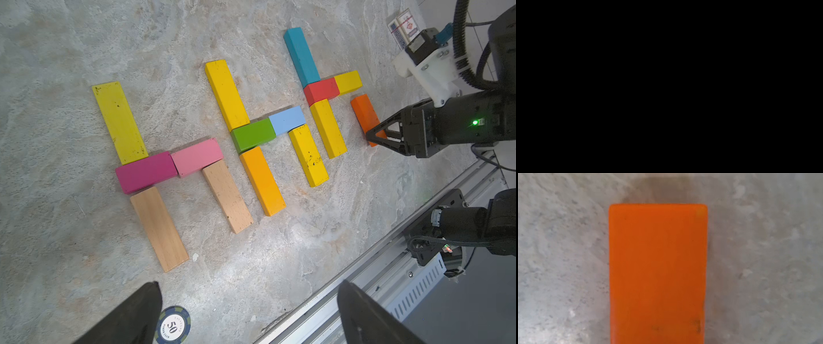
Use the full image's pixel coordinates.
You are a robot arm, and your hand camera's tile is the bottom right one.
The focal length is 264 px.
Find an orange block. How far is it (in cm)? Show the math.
Position in the image: (658, 303)
Opposite edges: (610, 342), (703, 342)
Apparent span = 703 - 610 = 93 px
Real span ≈ 2.8 cm
Depth = focal length × real span / apparent span = 264 × 2.8 / 93 = 7.9 cm
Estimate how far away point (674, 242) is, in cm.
7.6
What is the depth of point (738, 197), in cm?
9.1
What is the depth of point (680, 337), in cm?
7.9
